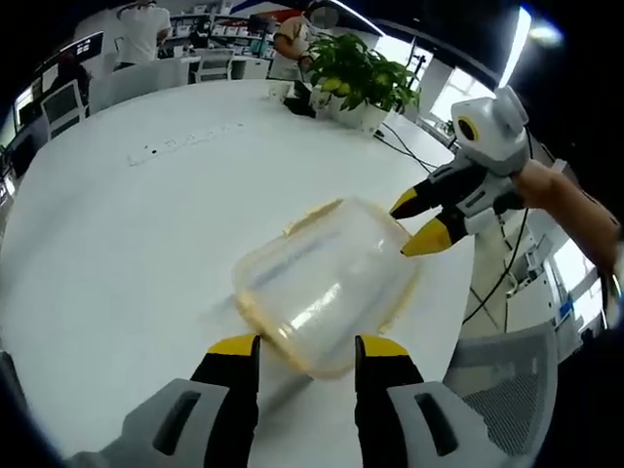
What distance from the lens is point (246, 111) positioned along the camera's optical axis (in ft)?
1.549

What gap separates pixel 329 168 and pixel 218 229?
252 millimetres

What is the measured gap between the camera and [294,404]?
143 mm

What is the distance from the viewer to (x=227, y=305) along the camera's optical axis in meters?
0.182

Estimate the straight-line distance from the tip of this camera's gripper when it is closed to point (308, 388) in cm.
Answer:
9.1

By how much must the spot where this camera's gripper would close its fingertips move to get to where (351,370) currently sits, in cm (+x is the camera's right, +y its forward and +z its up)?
(4.6, 5.1, -8.0)

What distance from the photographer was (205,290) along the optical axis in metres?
0.183

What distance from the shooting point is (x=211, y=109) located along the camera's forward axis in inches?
17.25

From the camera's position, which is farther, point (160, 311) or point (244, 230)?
point (244, 230)

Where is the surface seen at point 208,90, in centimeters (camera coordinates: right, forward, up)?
(-38.3, 56.0, 57.5)

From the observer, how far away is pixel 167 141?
0.998ft

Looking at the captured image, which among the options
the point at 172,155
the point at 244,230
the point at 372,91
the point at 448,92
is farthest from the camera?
the point at 448,92

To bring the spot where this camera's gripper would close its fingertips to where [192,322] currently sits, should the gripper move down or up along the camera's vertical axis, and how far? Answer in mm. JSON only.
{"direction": "down", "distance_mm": 25}

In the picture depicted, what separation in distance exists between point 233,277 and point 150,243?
0.365ft

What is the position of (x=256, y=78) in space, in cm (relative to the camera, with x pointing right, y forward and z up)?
(-80.1, 238.9, 252.0)

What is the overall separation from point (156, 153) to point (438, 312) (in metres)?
0.547

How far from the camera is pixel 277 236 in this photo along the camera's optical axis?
0.250 meters

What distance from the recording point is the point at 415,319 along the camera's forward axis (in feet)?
0.777

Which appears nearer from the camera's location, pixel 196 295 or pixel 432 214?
pixel 196 295

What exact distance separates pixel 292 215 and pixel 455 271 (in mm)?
332

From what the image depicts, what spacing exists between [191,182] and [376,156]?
1.525 feet

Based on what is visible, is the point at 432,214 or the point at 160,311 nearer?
the point at 160,311

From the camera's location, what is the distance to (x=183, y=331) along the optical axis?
0.151 meters

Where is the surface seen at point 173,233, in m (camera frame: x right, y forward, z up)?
(-0.159, 0.205, 0.009)

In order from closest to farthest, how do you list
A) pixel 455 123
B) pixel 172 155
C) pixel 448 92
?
pixel 455 123
pixel 172 155
pixel 448 92

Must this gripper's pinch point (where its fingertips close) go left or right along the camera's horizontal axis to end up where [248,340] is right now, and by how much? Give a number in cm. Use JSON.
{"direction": "left", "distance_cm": 3.0}

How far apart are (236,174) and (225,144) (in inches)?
4.02
